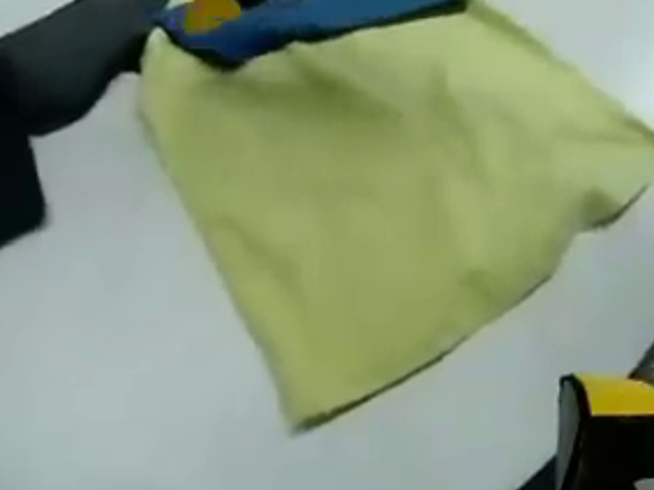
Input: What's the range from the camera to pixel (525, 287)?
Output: Roughly 249 millimetres
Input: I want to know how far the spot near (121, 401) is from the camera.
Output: Roughly 187 millimetres
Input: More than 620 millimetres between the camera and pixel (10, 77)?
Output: No
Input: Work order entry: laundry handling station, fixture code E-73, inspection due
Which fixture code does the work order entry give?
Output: E-73
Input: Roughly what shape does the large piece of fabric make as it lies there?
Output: An uneven four-sided shape
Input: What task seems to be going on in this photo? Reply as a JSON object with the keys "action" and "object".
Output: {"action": "handling or spreading out", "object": "cloth"}
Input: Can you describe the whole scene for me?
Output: A yellow-green piece of fabric lies spread over a plain white surface, with a blue piece with an orange-yellow patch along its top edge. Dark objects reach in from the upper left, and a black and yellow part shows at the lower right. The picture is somewhat blurry.
